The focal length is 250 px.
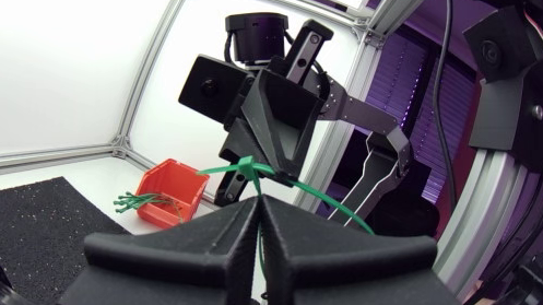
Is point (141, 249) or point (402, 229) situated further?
point (402, 229)

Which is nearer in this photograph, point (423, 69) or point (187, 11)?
point (187, 11)

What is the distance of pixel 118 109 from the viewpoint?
2.619 ft

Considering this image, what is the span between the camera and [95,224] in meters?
0.421

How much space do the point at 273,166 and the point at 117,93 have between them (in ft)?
2.885

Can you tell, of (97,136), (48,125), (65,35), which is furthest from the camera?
(97,136)

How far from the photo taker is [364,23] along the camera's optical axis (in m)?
0.685

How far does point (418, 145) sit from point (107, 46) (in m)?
2.758

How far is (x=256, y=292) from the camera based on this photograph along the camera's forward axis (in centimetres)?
48.8

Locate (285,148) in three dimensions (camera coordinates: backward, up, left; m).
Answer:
(-0.124, 0.002, -0.007)

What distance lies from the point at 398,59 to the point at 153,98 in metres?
2.495

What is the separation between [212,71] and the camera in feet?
0.602

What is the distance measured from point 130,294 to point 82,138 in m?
0.881

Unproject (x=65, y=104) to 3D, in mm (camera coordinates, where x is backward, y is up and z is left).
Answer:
(-531, 130, 605)

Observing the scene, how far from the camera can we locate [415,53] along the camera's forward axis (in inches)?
90.02

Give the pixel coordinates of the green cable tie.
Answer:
(247, 167)

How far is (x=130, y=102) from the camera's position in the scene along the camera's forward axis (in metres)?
0.821

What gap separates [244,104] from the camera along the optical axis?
0.158 meters
